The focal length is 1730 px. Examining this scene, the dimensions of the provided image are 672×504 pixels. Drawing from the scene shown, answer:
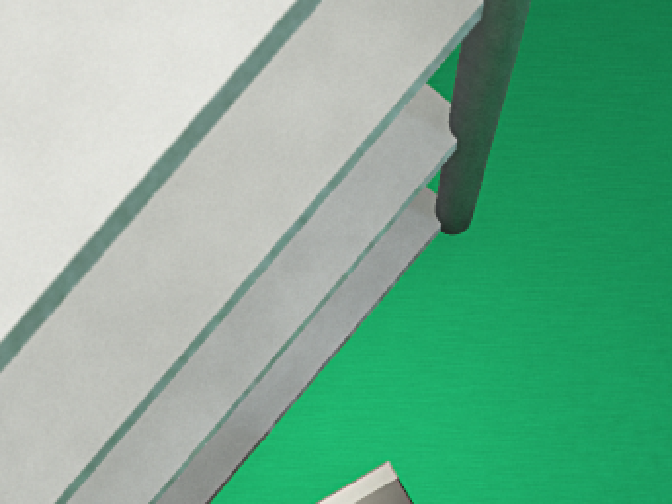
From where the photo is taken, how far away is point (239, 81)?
32.6 centimetres

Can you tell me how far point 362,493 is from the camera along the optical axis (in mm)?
730

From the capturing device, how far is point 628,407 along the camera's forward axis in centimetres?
80.3

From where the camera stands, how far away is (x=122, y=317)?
0.473 m

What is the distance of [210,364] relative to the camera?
63.2 cm

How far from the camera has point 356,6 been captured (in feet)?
1.599

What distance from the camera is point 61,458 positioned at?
467 millimetres
